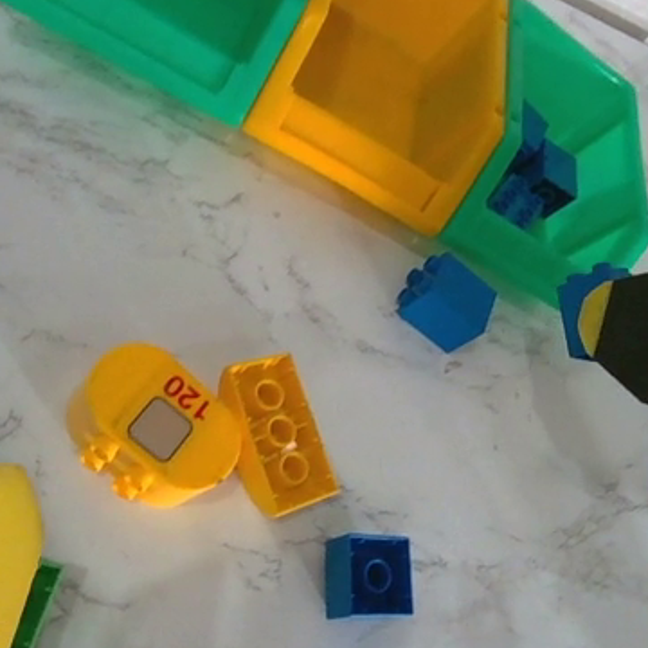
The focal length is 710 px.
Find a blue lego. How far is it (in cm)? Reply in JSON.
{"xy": [369, 567], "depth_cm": 29.3}
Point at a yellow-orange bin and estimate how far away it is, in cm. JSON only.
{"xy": [384, 92], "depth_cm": 45.8}
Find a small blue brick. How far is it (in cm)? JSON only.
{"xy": [580, 285], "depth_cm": 34.7}
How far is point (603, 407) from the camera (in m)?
0.46
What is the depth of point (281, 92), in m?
0.34
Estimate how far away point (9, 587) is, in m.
0.09
